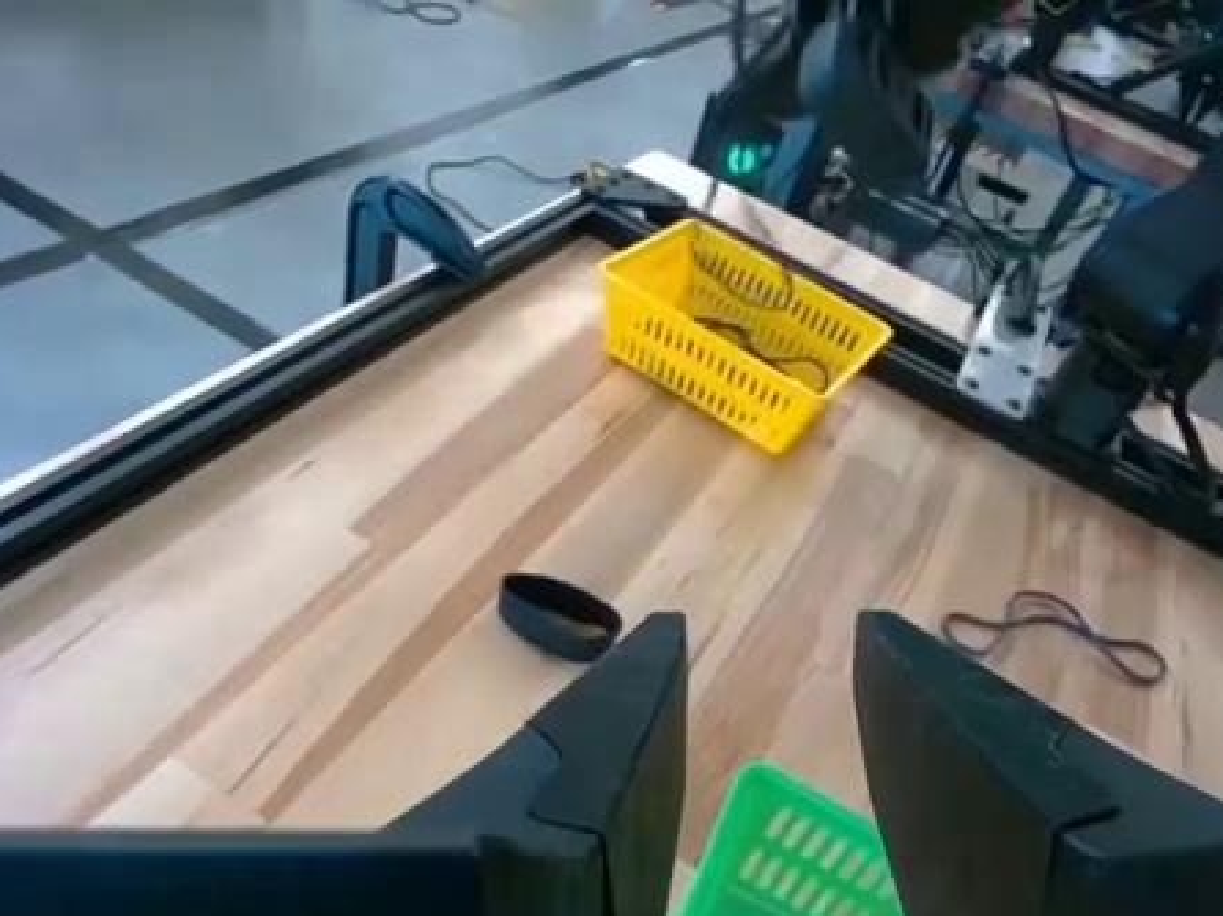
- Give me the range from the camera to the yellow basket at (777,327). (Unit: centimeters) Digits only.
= 57.8
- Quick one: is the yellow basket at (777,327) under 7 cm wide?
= no
